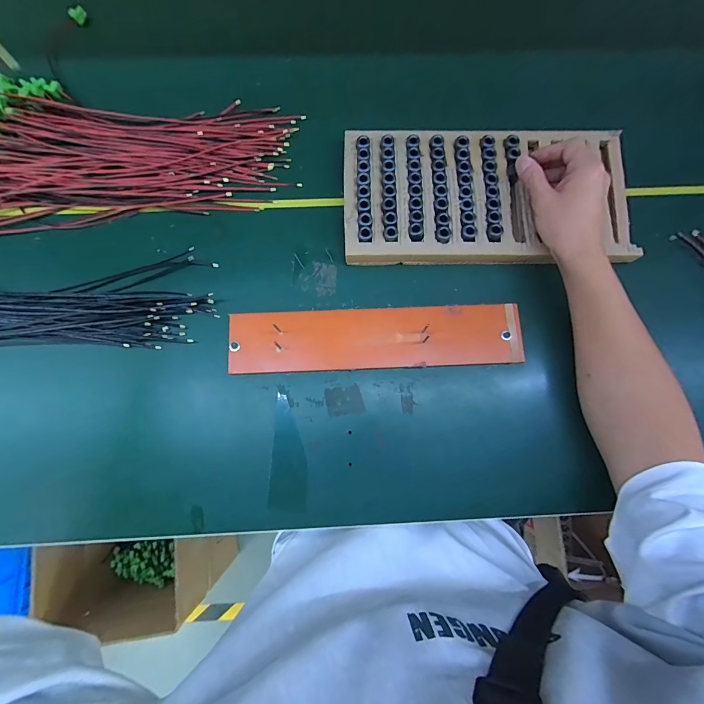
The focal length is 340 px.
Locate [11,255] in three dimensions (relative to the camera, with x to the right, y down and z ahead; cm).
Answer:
(-42.0, -11.9, 41.3)

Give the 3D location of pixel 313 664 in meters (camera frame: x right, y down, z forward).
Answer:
(-0.022, 0.178, 0.192)

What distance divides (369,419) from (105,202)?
17.01 inches

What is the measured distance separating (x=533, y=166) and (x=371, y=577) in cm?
47.0

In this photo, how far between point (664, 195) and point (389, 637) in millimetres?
653

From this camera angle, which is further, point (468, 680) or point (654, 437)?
point (654, 437)

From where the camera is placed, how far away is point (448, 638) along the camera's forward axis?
21.4 centimetres

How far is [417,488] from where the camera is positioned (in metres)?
0.371

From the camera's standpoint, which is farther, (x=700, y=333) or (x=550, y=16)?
(x=550, y=16)

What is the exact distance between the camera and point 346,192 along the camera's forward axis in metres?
0.416

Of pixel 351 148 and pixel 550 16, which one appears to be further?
pixel 550 16

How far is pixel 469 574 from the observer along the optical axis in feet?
1.141

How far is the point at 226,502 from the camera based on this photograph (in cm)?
36.8

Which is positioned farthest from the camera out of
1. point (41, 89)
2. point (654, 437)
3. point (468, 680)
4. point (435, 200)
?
point (41, 89)

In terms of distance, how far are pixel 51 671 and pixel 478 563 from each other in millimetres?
358

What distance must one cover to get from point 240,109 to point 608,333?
1.770 feet

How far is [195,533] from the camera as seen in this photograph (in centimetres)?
35.9

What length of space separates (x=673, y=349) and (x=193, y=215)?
66.0cm

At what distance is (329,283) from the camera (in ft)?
1.368

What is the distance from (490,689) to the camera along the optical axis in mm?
175

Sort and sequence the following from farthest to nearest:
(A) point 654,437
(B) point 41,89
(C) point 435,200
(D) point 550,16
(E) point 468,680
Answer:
(D) point 550,16 → (B) point 41,89 → (C) point 435,200 → (A) point 654,437 → (E) point 468,680

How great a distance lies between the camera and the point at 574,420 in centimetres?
38.1

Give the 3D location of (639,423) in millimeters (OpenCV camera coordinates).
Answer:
(282, 70, 329)
